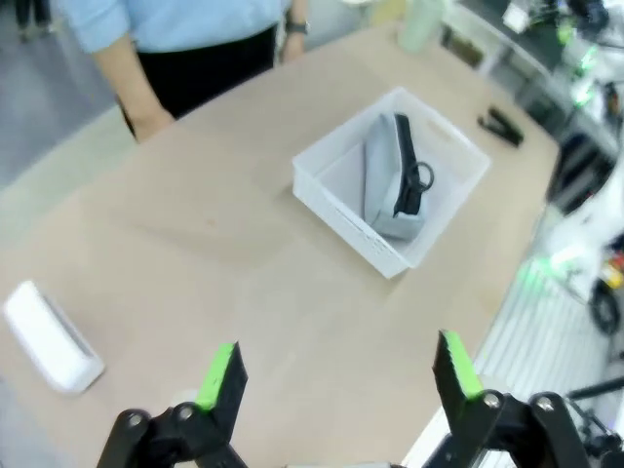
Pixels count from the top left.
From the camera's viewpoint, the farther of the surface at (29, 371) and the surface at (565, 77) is the surface at (565, 77).
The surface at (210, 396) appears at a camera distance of 10.6 cm.
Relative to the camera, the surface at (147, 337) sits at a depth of 38.9 cm.
